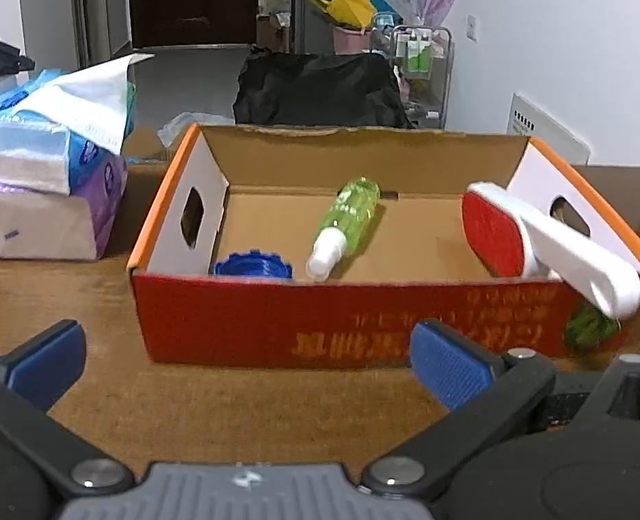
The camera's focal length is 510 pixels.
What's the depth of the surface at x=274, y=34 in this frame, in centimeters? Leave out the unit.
392.7
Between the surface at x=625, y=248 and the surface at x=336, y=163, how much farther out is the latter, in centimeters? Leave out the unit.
15.0
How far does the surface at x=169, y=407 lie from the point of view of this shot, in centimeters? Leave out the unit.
27.4
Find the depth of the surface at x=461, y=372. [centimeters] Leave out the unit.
11.8
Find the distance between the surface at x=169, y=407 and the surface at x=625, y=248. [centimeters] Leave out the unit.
31.9
